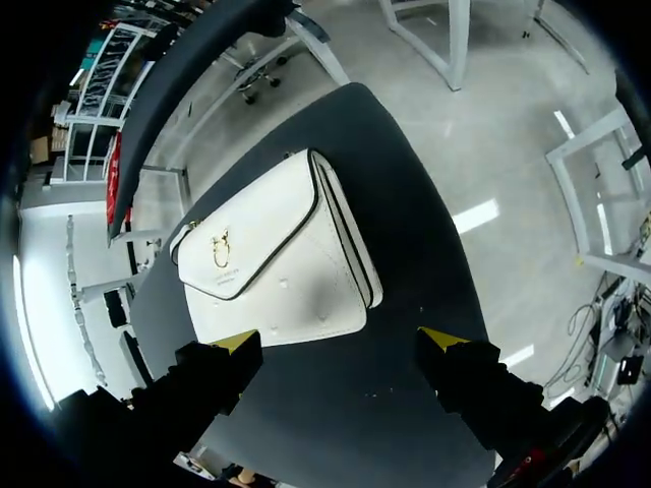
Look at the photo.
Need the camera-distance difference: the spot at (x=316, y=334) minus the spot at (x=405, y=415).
-42 millimetres.

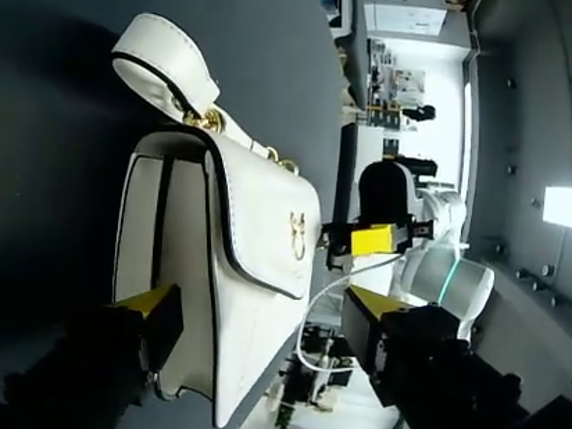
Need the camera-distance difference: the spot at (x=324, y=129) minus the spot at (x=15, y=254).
516 millimetres.

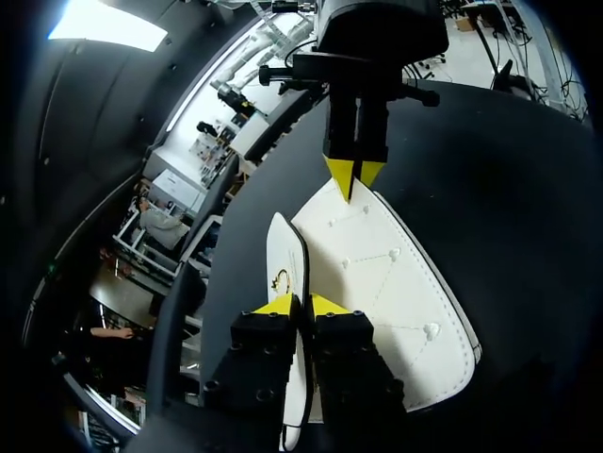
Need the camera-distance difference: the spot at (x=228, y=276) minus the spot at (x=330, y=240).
258 millimetres.

